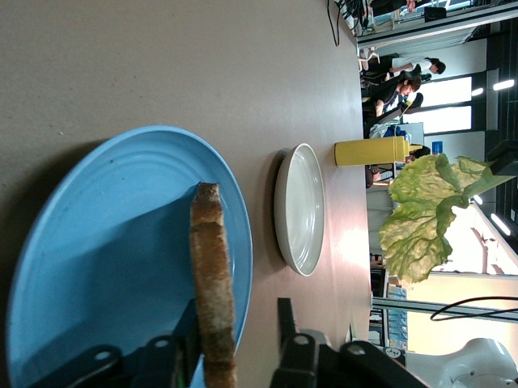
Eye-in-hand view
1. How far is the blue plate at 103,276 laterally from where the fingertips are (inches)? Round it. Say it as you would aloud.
left by three inches
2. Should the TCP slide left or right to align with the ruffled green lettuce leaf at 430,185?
right
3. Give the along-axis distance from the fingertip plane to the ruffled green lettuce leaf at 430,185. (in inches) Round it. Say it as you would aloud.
twelve inches
